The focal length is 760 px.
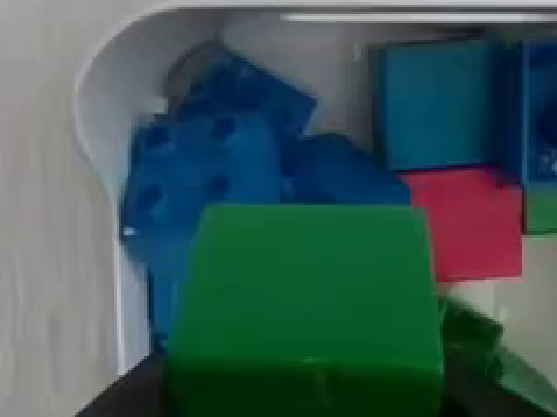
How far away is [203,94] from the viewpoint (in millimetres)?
193

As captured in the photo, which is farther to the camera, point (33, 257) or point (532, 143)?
point (33, 257)

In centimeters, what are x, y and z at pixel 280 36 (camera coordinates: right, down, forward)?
(0.0, -4.8, 21.5)

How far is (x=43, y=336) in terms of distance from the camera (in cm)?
24.2

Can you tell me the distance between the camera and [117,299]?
0.177 meters

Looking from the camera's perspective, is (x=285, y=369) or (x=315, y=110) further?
(x=315, y=110)

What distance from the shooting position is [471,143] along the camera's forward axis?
7.35 inches

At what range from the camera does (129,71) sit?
0.539 feet

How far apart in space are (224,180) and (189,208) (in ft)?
0.033

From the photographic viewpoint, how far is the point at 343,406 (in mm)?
83

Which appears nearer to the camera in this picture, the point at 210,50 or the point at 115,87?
the point at 115,87

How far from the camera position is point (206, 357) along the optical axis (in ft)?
0.270

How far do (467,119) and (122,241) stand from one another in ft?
0.284

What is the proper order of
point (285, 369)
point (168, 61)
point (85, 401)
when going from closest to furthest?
point (285, 369), point (168, 61), point (85, 401)

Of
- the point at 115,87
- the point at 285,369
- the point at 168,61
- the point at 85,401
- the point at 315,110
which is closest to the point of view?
the point at 285,369

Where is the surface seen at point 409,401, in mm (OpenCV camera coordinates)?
(14, 21, 83)

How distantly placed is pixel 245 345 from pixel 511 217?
0.125 m

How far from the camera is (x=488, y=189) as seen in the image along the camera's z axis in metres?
0.190

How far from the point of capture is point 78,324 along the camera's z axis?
240 millimetres

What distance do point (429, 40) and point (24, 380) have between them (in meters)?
0.166

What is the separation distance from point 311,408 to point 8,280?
179 millimetres

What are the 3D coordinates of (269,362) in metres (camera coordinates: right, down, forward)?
(-0.001, 0.017, 0.082)

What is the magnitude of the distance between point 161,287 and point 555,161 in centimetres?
9.8
